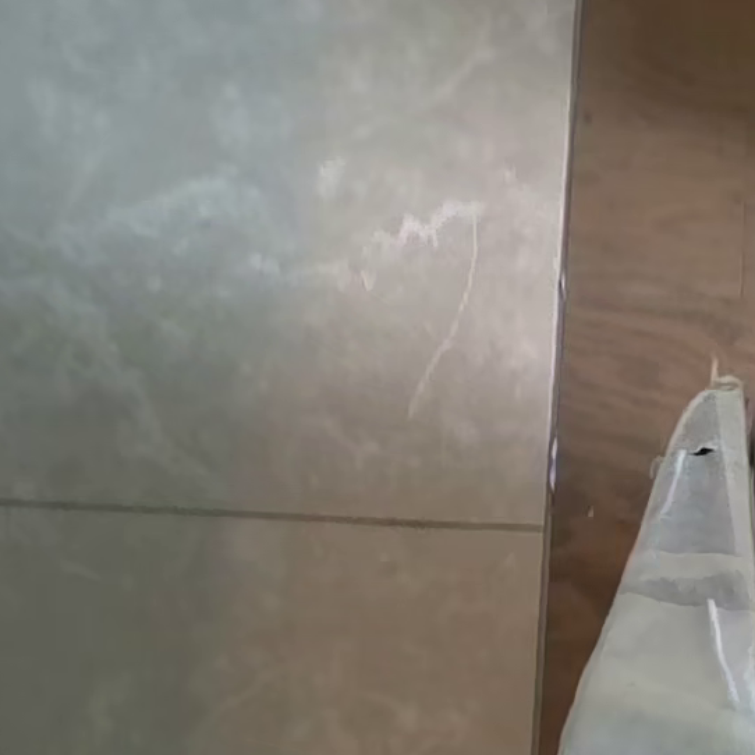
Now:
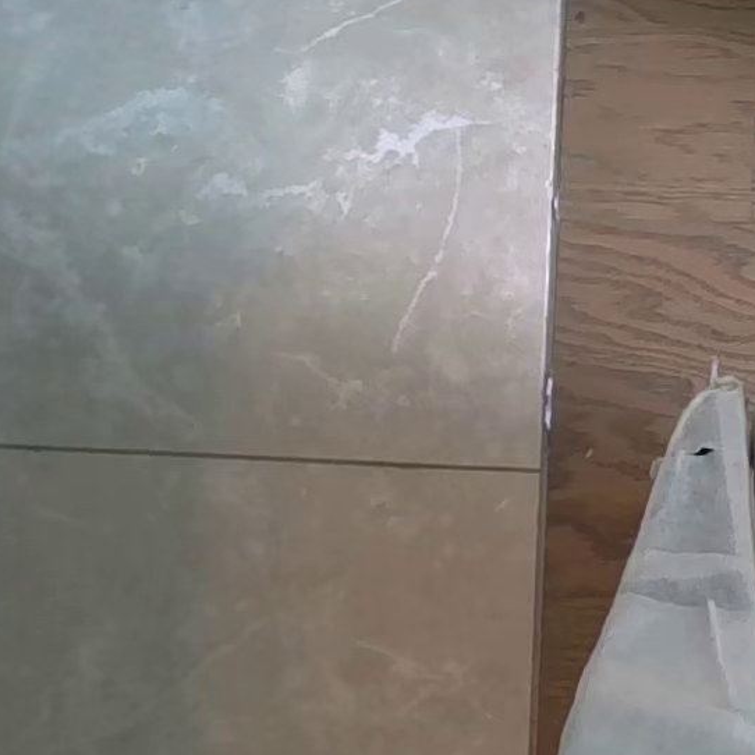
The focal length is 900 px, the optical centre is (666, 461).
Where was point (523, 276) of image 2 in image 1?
[530, 347]
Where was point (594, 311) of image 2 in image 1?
[596, 380]
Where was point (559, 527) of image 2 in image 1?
[560, 583]
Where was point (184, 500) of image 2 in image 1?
[204, 555]
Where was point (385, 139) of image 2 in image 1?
[408, 224]
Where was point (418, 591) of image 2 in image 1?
[425, 644]
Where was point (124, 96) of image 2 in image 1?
[171, 185]
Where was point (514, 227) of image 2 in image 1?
[524, 303]
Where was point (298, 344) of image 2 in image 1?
[320, 409]
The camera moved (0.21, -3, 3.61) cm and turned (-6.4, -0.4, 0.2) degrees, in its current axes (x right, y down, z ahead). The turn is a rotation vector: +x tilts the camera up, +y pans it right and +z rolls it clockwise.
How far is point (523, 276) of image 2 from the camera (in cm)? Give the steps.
Same point in image 1: (530, 347)
Lens distortion: small
Corrected for the turn = (530, 347) rotated by (6.4, 0.4, -0.2) degrees = (533, 244)
Shift in y = 244 - 276 = -32 px
Pixels from centre = 244 - 461 = -217 px
Depth = (focal length * move down - pixels from centre * move ahead) / shift = (900 * (-3) - (-217) * 3.61) / (-32) = (-2700 - (-783.37)) / (-32) = -1916.63 / (-32) = 59.9 cm
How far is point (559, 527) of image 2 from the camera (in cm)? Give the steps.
Same point in image 1: (560, 583)
Lens distortion: small
Corrected for the turn = (560, 583) rotated by (6.4, 0.4, -0.2) degrees = (568, 482)
Shift in y = 482 - 527 = -45 px
Pixels from centre = 482 - 461 = 21 px
Depth = (focal length * move down - pixels from centre * move ahead) / shift = (900 * (-3) - 21 * 3.61) / (-45) = (-2700 - 75.81) / (-45) = -2775.81 / (-45) = 61.7 cm
